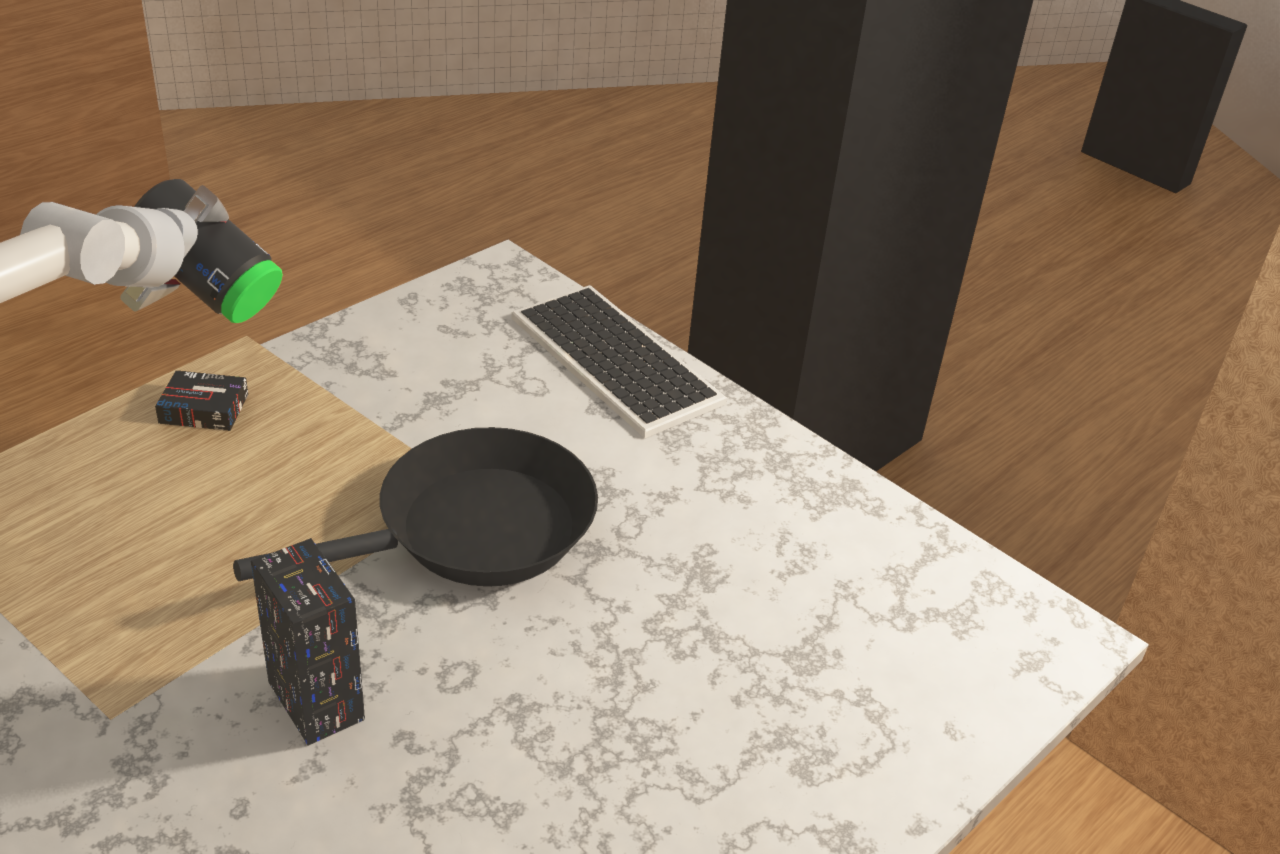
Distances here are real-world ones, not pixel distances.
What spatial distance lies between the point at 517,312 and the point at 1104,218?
99.67 inches

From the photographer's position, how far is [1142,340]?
3.424m

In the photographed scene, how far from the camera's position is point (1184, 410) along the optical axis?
320.8 centimetres

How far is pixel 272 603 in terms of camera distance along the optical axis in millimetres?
1245

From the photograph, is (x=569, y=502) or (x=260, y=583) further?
(x=569, y=502)

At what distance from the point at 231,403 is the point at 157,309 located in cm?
172.1

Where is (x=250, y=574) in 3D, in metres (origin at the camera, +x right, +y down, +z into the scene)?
(-0.389, 0.147, 1.390)

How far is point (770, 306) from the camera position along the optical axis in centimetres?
247.8

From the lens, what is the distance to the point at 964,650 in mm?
1466

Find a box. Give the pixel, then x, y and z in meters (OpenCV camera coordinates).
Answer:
[309,640], at (-0.292, 0.189, 1.231)

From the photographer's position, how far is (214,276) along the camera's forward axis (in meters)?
1.373

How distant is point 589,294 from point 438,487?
0.432 meters

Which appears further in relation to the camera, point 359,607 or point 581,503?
point 581,503

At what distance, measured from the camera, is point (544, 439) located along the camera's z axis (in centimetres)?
161.9

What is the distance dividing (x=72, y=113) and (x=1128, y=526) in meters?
2.560

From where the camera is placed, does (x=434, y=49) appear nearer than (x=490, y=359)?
No

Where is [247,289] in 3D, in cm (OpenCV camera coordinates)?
(-38.8, -13.6, 137.5)

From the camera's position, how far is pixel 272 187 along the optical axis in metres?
3.708
